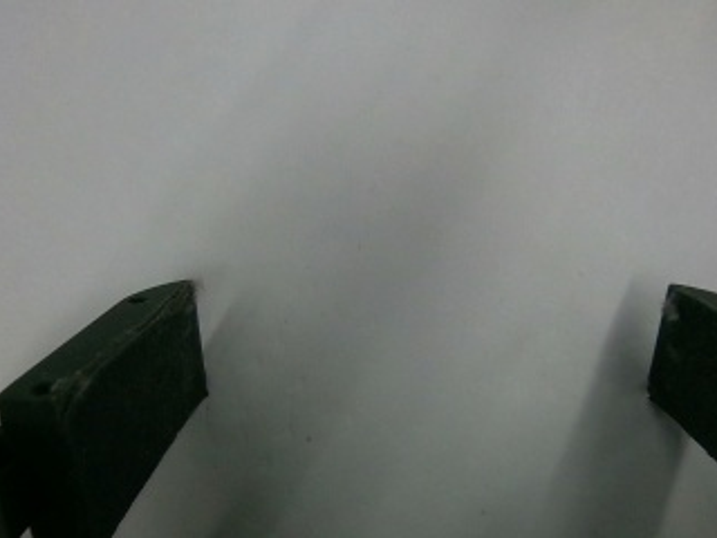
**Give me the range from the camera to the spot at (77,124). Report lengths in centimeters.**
Depth: 11.8 centimeters.

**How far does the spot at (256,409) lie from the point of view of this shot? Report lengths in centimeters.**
Depth: 9.8 centimeters.

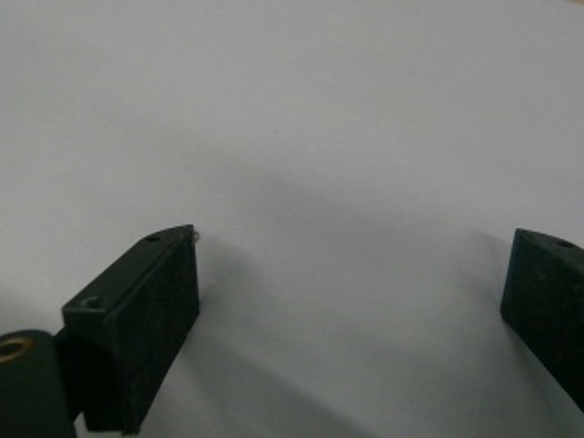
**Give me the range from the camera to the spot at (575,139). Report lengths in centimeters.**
Depth: 12.7 centimeters.

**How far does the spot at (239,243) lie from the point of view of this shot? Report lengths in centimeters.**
Depth: 11.1 centimeters.

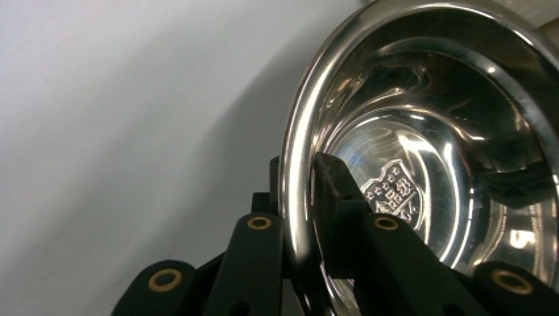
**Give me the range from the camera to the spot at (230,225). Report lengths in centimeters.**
Depth: 10.8 centimeters.

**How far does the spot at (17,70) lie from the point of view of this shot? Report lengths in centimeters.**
Depth: 9.5 centimeters.

